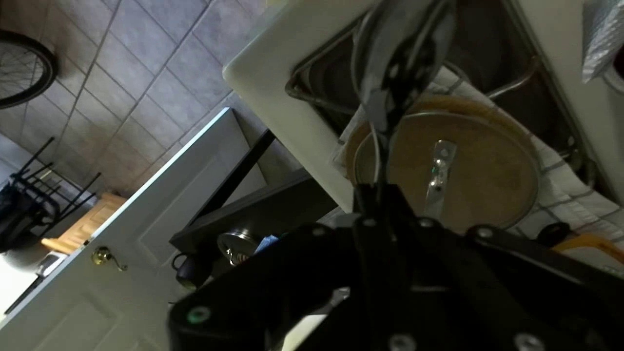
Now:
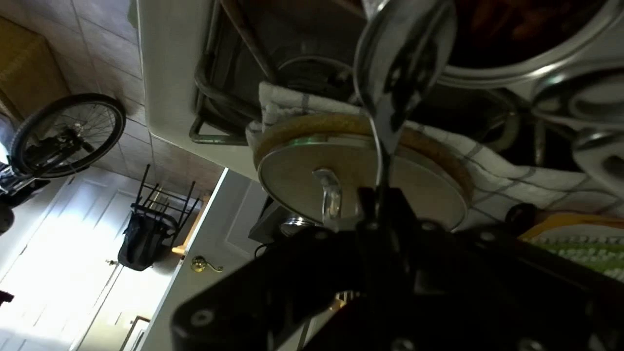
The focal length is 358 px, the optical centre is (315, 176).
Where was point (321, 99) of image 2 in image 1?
[468, 86]
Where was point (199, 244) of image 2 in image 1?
[109, 233]
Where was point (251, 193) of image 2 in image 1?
[183, 198]
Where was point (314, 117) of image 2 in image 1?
[456, 98]
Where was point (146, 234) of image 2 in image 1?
[15, 214]
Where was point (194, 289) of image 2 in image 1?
[85, 282]
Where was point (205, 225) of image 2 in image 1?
[124, 215]
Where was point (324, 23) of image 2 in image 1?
[470, 36]
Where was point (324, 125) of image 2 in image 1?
[466, 106]
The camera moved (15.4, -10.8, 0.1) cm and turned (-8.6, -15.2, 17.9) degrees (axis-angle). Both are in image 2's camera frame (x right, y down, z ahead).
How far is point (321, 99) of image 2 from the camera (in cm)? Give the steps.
Match in image 1: (468, 86)
Lens distortion: small
Without the rotation = (468, 86) rotated by (8.6, 15.2, -17.9) degrees = (556, -65)
Parallax in x = 556 - 321 = 235 px
Pixels from centre = 556 - 315 = 241 px
Depth = (focal length * move right - pixels from centre * move ahead) / parallax = (358 * 15.4 - 241 * 0.1) / 235 = (5513.2 - 24.1) / 235 = 5489.1 / 235 = 23.4 cm
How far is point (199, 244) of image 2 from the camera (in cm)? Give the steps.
Match in image 1: (109, 233)
Lens distortion: small
Without the rotation = (109, 233) rotated by (8.6, 15.2, -17.9) degrees = (238, 216)
Parallax in x = 238 - 199 = 39 px
Pixels from centre = 238 - 315 = -77 px
Depth = (focal length * move right - pixels from centre * move ahead) / parallax = (358 * 15.4 - (-77) * 0.1) / 39 = (5513.2 - (-7.7)) / 39 = 5520.9 / 39 = 141.6 cm
